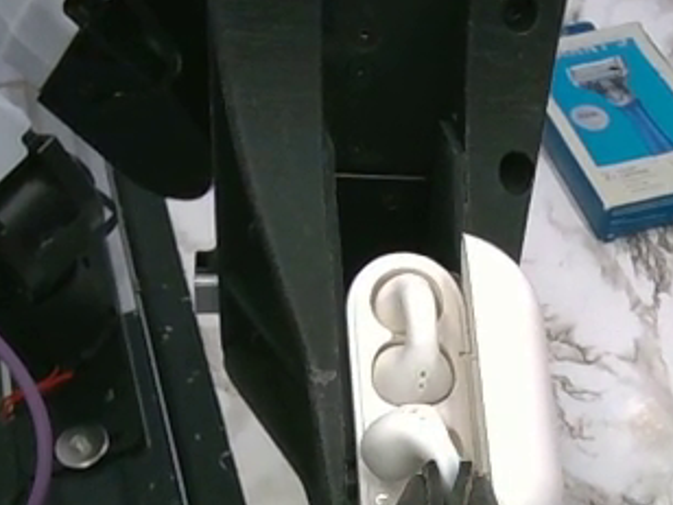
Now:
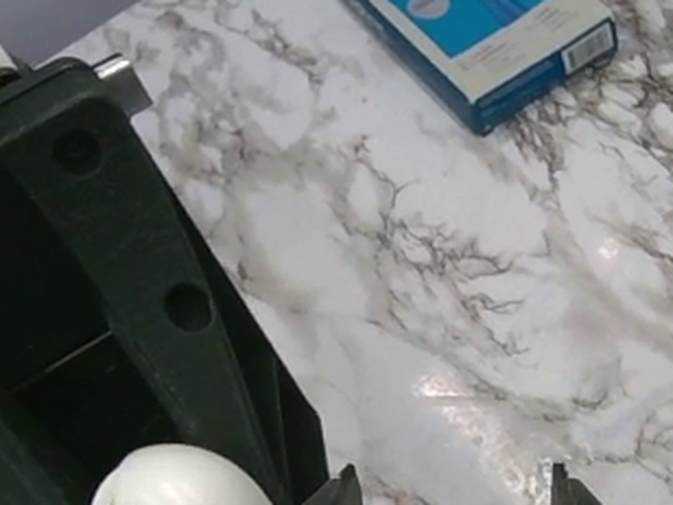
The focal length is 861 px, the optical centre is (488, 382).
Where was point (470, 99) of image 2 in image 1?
[605, 205]
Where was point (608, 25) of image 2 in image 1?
out of view
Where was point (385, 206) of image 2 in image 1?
hidden
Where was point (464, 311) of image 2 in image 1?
hidden
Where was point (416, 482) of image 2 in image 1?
out of view
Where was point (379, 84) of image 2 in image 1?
hidden
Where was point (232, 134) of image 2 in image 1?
hidden
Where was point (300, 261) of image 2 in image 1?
hidden
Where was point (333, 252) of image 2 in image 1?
hidden
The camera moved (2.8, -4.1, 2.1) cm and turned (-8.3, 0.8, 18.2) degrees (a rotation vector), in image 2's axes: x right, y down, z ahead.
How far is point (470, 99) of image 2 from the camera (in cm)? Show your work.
Same point in image 1: (605, 205)
Lens distortion: small
Corrected for the turn = (605, 205) rotated by (8.3, -0.8, -18.2) degrees = (514, 45)
Shift in y = 45 − 99 = -54 px
Pixels from centre = 45 − 382 = -337 px
Depth = (focal length × move down − pixels from centre × move ahead) ÷ shift = (861 × (-4.1) − (-337) × 2.1) ÷ (-54) = (-3530.1 − (-707.7)) ÷ (-54) = -2822.4 ÷ (-54) = 52.3 cm
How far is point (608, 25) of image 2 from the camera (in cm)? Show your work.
Same point in image 1: out of view, so can't triangulate
Depth ≈ 54.5 cm
